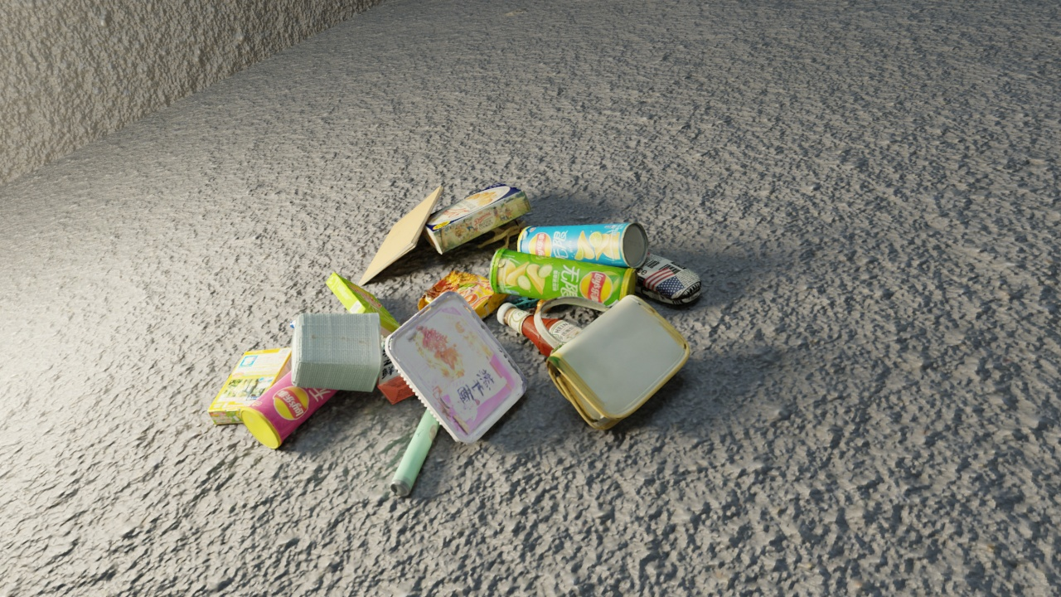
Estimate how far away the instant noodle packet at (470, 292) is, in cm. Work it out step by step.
Endpoints: (427, 290), (505, 301)
Real span ≈ 12.6 cm
Span in pixels = sqrt((505 - 427)^2 + (301 - 290)^2) = 79 px
Focal length ≈ 760 px
Distance from the camera = focal length * real span / span in pixels = 760 * 12.6 / 79 = 121.2 cm
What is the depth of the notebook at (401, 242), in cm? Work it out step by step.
Endpoints: (442, 186), (360, 284)
Real span ≈ 23.9 cm
Span in pixels = sqrt((442 - 360)^2 + (284 - 186)^2) = 128 px
Distance from the camera = focal length * real span / span in pixels = 760 * 23.9 / 128 = 141.9 cm
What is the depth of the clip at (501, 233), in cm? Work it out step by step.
Endpoints: (477, 248), (525, 222)
Real span ≈ 9.9 cm
Span in pixels = sqrt((525 - 477)^2 + (248 - 222)^2) = 55 px
Distance from the camera = focal length * real span / span in pixels = 760 * 9.9 / 55 = 136.8 cm
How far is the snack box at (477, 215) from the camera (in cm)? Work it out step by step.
Endpoints: (427, 237), (524, 191)
Real span ≈ 19.6 cm
Span in pixels = sqrt((524 - 427)^2 + (237 - 191)^2) = 107 px
Distance from the camera = focal length * real span / span in pixels = 760 * 19.6 / 107 = 139.2 cm
